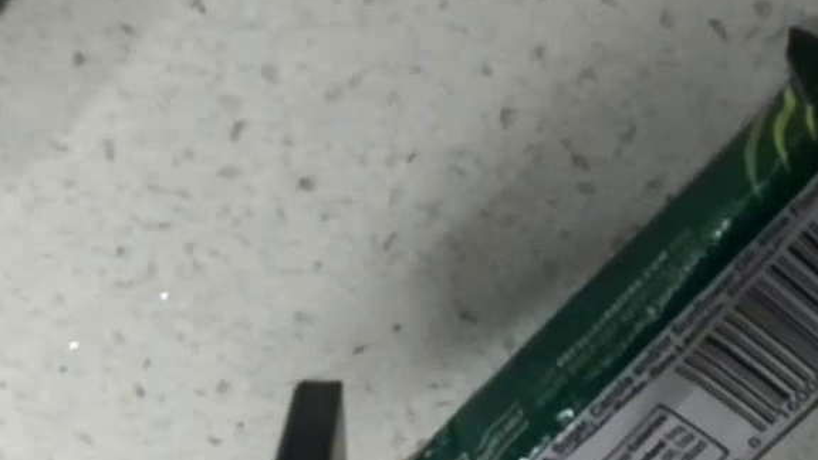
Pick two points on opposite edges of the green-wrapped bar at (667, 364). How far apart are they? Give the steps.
Real span ≈ 4.3 cm
Endpoints: (582, 287), (765, 452)
Span in pixels = sqrt((765 - 582)^2 + (452 - 287)^2) = 246 px
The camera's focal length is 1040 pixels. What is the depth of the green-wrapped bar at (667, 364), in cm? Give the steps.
Depth = focal length * real span / span in pixels = 1040 * 4.3 / 246 = 18.2 cm
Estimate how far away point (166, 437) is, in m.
0.188
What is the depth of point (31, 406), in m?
0.181
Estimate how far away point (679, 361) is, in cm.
16.8
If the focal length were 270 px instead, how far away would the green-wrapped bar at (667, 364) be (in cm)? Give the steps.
Depth = focal length * real span / span in pixels = 270 * 4.3 / 246 = 4.7 cm
